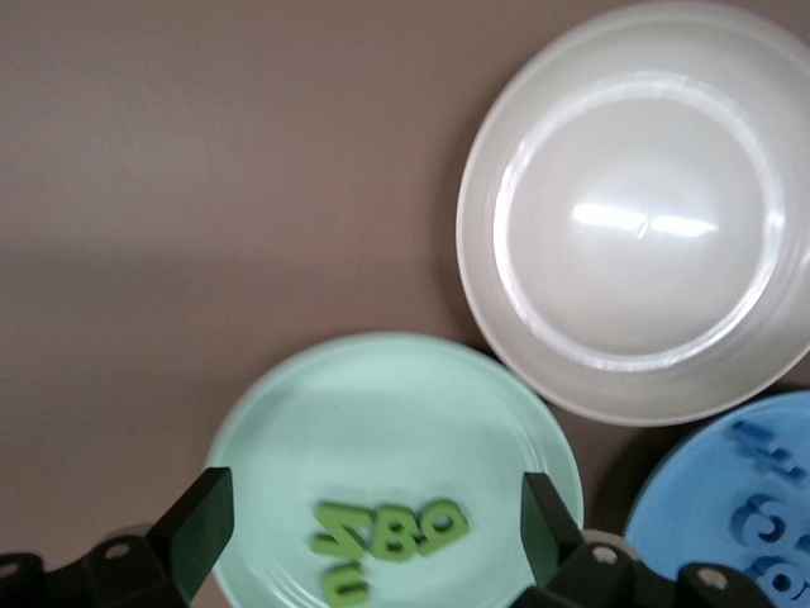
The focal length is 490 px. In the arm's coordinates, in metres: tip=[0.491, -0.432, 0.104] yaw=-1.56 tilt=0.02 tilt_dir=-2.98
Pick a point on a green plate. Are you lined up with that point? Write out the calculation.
Green plate: at (384, 427)
Going straight down, the gripper lands at: (389, 403)
Offset right in the image ≈ -0.003 m
Offset up in the image ≈ -0.014 m
Image right, in the arm's axes = (cos(yaw), sin(yaw)) = (cos(-1.56), sin(-1.56)) = (0.011, -1.000)
Image up, in the arm's axes = (-sin(yaw), cos(yaw)) = (1.000, 0.011)
Move = offset right * image right + offset up * image up = -0.003 * (0.011, -1.000) + (-0.014) * (1.000, 0.011) = (-0.014, 0.003) m
New position = tip + move = (0.491, -0.432) + (-0.014, 0.003) = (0.477, -0.429) m
Distance to move = sqrt((-0.014)^2 + 0.003^2) = 0.014 m
Lined up (within 0.02 m)? 0.014 < 0.02, so yes
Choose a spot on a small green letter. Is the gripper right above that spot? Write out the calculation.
Small green letter: at (443, 522)
Going straight down, the gripper lands at: (389, 403)
Offset right in the image ≈ 0.028 m
Offset up in the image ≈ -0.070 m
Image right, in the arm's axes = (cos(yaw), sin(yaw)) = (cos(-1.56), sin(-1.56)) = (0.011, -1.000)
Image up, in the arm's axes = (-sin(yaw), cos(yaw)) = (1.000, 0.011)
Move = offset right * image right + offset up * image up = 0.028 * (0.011, -1.000) + (-0.070) * (1.000, 0.011) = (-0.070, -0.029) m
New position = tip + move = (0.491, -0.432) + (-0.070, -0.029) = (0.421, -0.461) m
Distance to move = sqrt((-0.070)^2 + (-0.029)^2) = 0.076 m
Lined up (within 0.02 m)? 0.076 >= 0.02, so no
